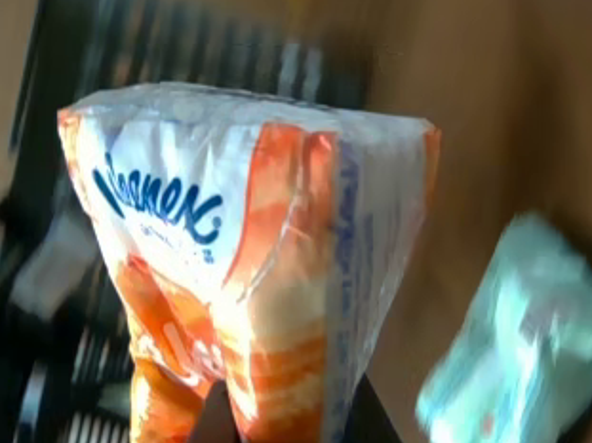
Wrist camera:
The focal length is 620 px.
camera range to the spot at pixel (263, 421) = 2.8 inches.
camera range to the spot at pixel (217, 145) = 2.8 inches.
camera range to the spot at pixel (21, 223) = 11.6 inches.
